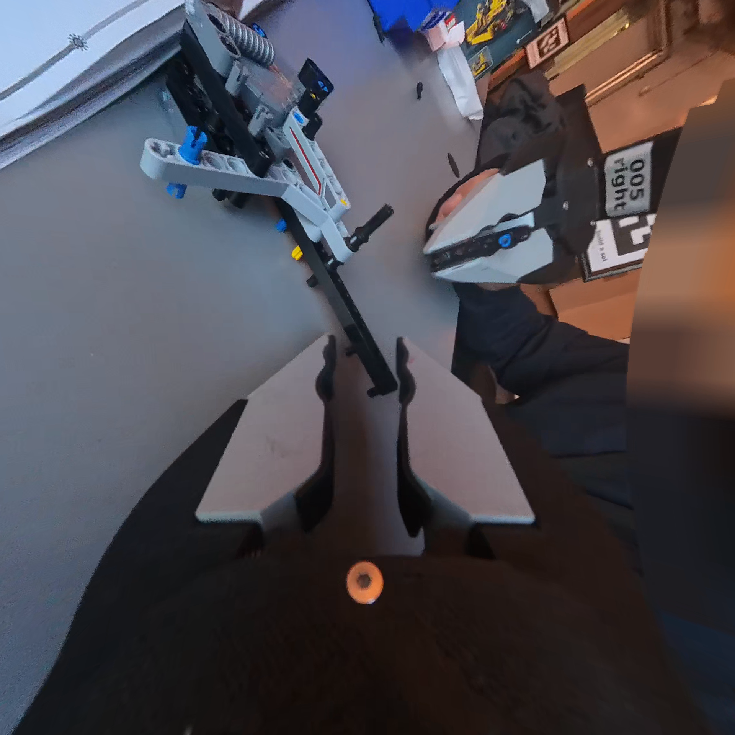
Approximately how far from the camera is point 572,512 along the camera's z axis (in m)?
0.064

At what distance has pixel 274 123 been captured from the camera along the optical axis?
0.129 metres

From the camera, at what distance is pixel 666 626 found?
8.36 inches

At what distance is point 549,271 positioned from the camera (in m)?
0.212

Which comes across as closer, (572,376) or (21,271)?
(21,271)

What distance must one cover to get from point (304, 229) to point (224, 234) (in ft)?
0.115

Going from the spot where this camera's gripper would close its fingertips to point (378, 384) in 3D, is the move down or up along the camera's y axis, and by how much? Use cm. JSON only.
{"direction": "down", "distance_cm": 2.3}

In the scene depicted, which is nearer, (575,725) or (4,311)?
(575,725)

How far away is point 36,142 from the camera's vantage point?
9.0cm

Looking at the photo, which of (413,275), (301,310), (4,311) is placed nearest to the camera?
(4,311)

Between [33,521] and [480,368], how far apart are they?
549mm

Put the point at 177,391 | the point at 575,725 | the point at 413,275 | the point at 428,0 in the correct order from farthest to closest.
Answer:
the point at 428,0 > the point at 413,275 > the point at 177,391 > the point at 575,725

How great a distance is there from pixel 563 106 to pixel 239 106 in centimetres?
157.8

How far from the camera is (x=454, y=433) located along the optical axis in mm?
82

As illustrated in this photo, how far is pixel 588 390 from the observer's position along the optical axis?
351 mm

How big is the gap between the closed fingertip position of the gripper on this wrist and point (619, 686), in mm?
130

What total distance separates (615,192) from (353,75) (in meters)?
0.229

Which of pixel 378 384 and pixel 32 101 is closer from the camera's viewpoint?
pixel 32 101

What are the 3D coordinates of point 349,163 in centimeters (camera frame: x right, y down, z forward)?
(-1.3, -14.9, 22.5)

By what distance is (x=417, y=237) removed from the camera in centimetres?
29.0

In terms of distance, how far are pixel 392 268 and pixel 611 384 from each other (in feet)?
0.957

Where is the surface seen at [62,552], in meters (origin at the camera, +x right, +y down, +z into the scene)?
(-0.076, 0.046, 0.077)

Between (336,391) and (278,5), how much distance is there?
254 mm

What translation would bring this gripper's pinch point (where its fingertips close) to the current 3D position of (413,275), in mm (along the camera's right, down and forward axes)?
(39, -64, 111)

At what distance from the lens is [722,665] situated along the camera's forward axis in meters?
0.196

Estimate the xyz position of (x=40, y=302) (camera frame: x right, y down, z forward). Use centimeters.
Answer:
(-8.9, -1.8, 8.4)

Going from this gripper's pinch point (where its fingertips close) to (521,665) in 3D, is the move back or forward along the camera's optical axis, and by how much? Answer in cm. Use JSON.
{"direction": "back", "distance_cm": 11.1}
